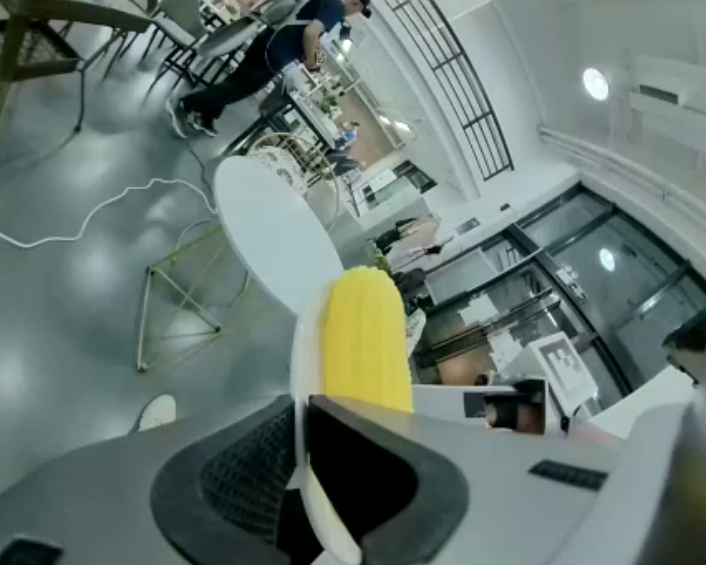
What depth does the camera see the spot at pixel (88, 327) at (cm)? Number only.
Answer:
50.1
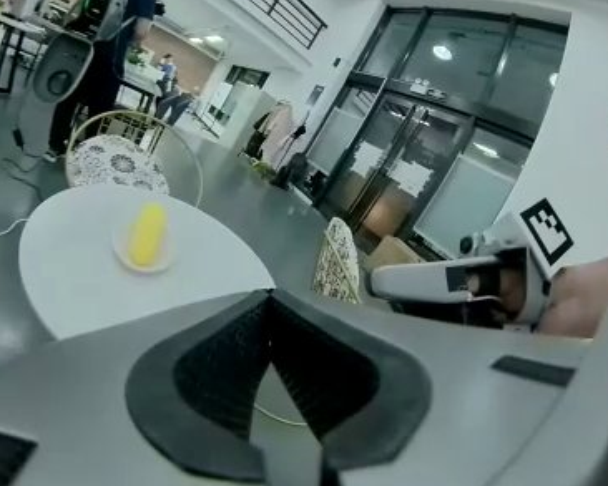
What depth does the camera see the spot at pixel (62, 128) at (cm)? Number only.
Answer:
122.1
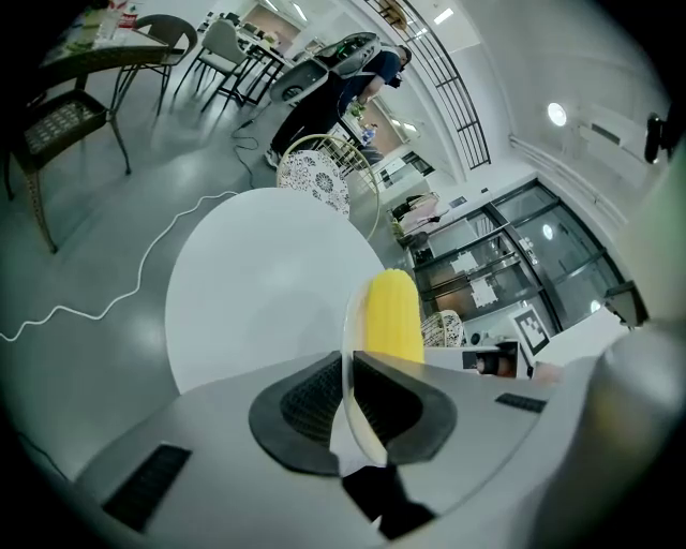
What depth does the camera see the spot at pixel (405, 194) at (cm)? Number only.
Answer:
452.8
